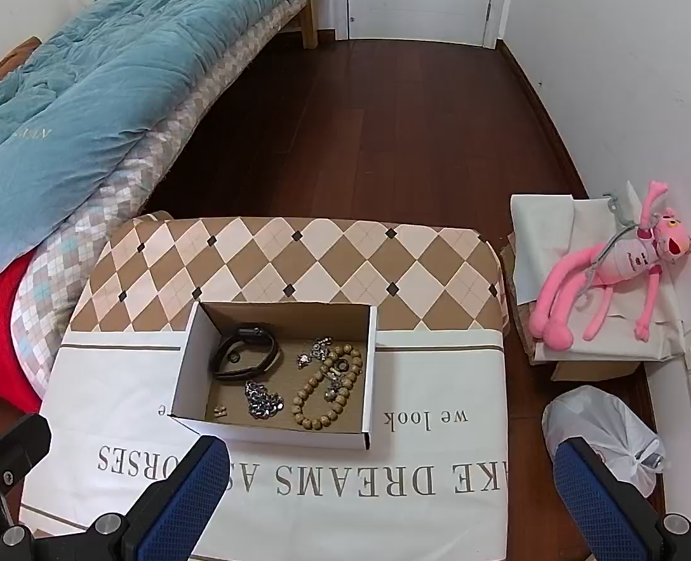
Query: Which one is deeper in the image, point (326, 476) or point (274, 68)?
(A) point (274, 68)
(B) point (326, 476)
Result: A
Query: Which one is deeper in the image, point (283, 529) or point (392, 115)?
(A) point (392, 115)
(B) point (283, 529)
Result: A
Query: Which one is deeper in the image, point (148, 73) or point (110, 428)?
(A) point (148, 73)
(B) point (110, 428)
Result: A
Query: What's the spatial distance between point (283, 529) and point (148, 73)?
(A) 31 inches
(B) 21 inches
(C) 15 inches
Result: A
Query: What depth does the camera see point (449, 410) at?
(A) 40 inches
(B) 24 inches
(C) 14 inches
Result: C
